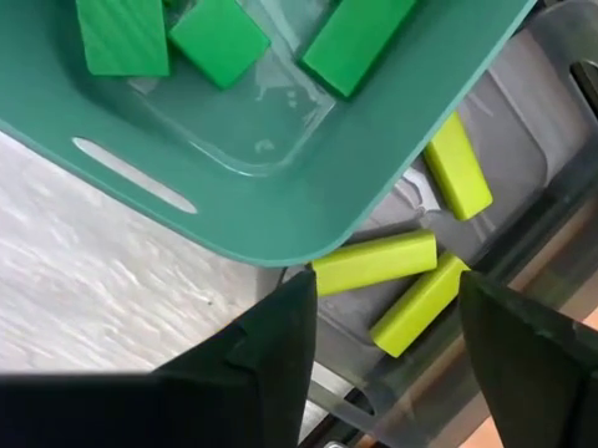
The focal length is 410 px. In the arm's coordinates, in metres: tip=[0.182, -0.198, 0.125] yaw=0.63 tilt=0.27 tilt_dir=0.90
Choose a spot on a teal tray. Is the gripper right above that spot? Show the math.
Teal tray: at (318, 187)
Going straight down, the gripper lands at: (337, 233)
Error right in the image ≈ 0.000 m
Error up in the image ≈ 0.011 m
Image right, in the arm's axes = (cos(yaw), sin(yaw)) = (cos(0.63), sin(0.63)) = (0.808, 0.589)
Image up, in the arm's axes = (-sin(yaw), cos(yaw)) = (-0.589, 0.808)
Move = error right * image right + error up * image up = 0.000 * (0.808, 0.589) + 0.011 * (-0.589, 0.808) = (-0.006, 0.009) m
New position = tip + move = (0.182, -0.198) + (-0.006, 0.009) = (0.176, -0.189) m
Distance to move = sqrt((-0.006)^2 + 0.009^2) = 0.011 m
Lined up (within 0.02 m)? 0.011 < 0.02, so yes
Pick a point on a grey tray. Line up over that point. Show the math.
Grey tray: at (543, 162)
Going straight down, the gripper lands at: (337, 233)
Error right in the image ≈ 0.164 m
Error up in the image ≈ 0.011 m
Image right, in the arm's axes = (cos(yaw), sin(yaw)) = (cos(0.63), sin(0.63)) = (0.808, 0.589)
Image up, in the arm's axes = (-sin(yaw), cos(yaw)) = (-0.589, 0.808)
Move = error right * image right + error up * image up = 0.164 * (0.808, 0.589) + 0.011 * (-0.589, 0.808) = (0.126, 0.105) m
New position = tip + move = (0.182, -0.198) + (0.126, 0.105) = (0.308, -0.093) m
Distance to move = sqrt(0.126^2 + 0.105^2) = 0.164 m
Already lined up (within 0.02 m)? 0.164 >= 0.02, so no
